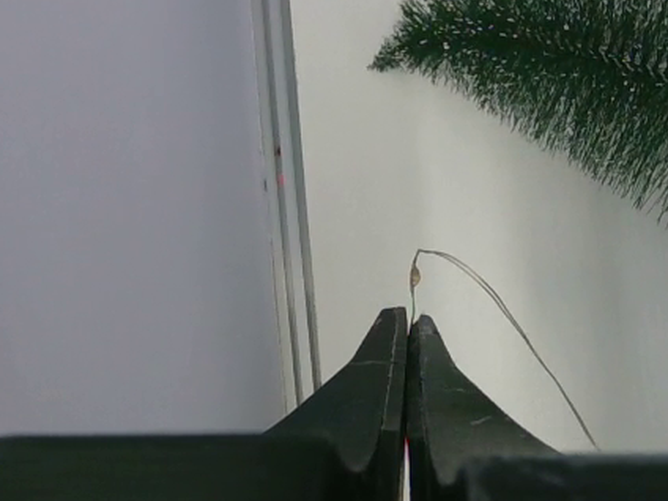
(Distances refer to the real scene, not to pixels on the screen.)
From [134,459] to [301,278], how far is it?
404 millimetres

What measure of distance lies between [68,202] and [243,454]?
35.2 centimetres

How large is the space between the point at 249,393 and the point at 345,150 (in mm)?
189

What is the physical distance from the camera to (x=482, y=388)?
13.63 inches

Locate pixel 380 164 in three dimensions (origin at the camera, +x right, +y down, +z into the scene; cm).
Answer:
(2.9, -5.3, 38.2)

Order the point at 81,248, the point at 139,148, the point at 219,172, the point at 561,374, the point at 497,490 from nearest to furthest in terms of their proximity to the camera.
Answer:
the point at 497,490 → the point at 561,374 → the point at 81,248 → the point at 139,148 → the point at 219,172

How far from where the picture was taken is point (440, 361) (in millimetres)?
108

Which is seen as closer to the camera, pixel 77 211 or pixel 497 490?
pixel 497 490

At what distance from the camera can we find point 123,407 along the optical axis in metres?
0.370

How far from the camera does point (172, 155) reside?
16.44 inches

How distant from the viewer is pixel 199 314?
0.424m

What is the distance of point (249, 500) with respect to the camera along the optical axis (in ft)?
0.107

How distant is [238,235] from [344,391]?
0.372m

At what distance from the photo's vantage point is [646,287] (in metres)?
0.296

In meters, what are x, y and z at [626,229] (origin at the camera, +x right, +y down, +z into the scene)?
(0.150, -0.011, 0.301)

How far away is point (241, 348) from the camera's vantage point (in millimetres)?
452

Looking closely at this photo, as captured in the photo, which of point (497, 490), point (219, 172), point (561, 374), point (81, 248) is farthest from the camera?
point (219, 172)

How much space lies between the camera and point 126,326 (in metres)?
0.377

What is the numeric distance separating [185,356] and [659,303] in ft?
0.942

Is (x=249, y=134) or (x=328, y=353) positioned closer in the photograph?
(x=328, y=353)

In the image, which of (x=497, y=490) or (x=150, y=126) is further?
(x=150, y=126)

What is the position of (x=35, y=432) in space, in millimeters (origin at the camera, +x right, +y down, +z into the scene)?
(-150, 92, 327)

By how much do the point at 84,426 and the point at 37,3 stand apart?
23.1cm
